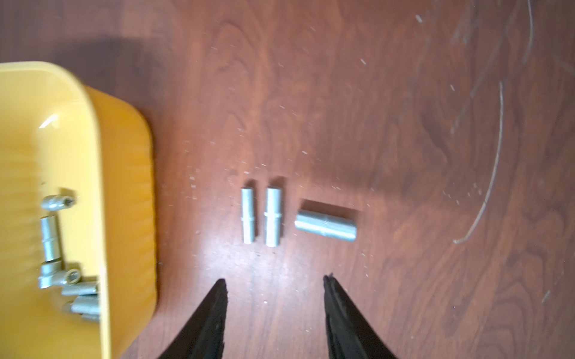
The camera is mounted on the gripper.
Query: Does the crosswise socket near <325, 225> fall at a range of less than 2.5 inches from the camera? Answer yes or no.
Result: No
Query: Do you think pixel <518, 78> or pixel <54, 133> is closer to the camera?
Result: Pixel <518, 78>
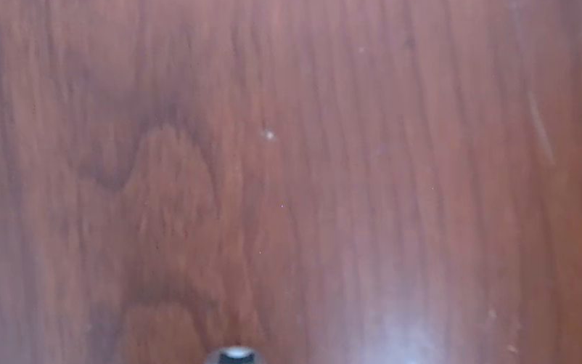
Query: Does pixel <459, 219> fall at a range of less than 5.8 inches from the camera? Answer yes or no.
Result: Yes
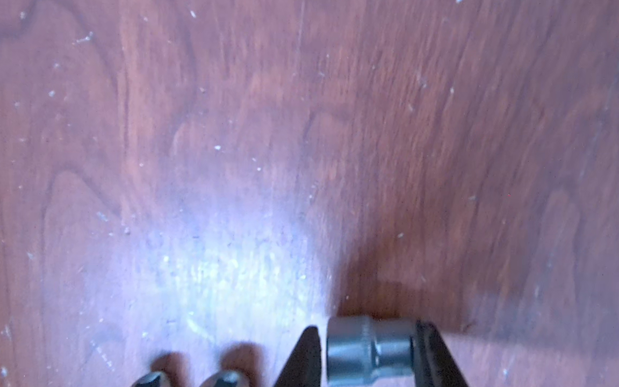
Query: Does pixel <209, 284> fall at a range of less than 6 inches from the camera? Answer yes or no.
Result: Yes
